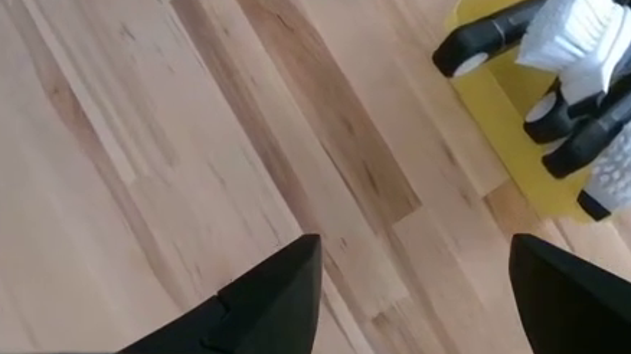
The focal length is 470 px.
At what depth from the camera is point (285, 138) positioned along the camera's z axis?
353mm

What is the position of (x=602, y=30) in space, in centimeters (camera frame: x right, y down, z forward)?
(15.9, -8.2, 23.9)

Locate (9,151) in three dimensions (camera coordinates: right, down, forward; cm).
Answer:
(-20.1, -1.7, 33.8)

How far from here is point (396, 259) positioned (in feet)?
1.12

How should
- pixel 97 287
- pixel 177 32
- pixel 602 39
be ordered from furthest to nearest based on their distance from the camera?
pixel 177 32 → pixel 97 287 → pixel 602 39

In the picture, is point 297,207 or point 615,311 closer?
point 615,311

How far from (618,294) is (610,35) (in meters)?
0.23

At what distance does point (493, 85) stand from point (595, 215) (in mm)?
110

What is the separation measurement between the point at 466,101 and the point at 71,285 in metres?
0.31

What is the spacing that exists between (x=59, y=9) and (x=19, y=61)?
46 millimetres

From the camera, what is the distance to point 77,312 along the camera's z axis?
0.32 metres

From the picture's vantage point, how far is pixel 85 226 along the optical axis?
0.33 m

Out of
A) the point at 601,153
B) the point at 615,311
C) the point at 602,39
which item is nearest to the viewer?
the point at 615,311

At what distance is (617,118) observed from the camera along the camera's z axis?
0.28 m

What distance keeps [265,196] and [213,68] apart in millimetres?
103

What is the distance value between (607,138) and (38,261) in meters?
0.37

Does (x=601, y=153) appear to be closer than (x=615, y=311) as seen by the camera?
No

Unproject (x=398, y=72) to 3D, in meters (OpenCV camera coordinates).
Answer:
(0.067, -0.084, 0.368)

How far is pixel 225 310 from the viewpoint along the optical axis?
71 millimetres

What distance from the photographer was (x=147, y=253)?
33.2 centimetres

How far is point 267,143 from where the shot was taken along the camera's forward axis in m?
0.35

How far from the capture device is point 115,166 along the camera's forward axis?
1.118 ft

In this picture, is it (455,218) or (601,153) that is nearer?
(601,153)
